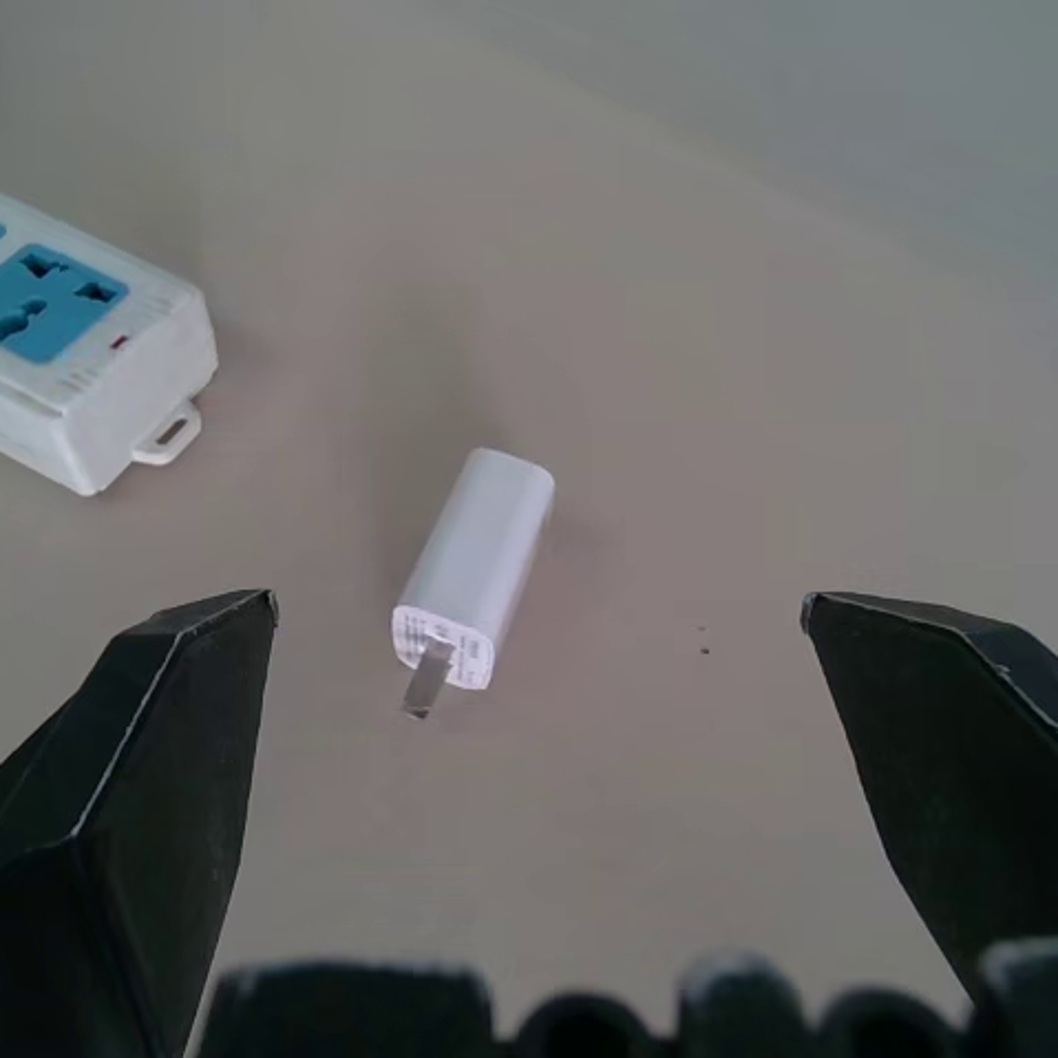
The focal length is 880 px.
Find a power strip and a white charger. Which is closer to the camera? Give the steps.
Power strip: pixel (20, 330), depth ≈ 21.2 cm
White charger: pixel (456, 606), depth ≈ 18.8 cm
Compare the depths: 18.8 < 21.2
Closer to the camera: white charger
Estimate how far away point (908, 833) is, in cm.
8.2
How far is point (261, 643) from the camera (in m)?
0.10
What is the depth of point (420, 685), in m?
0.20
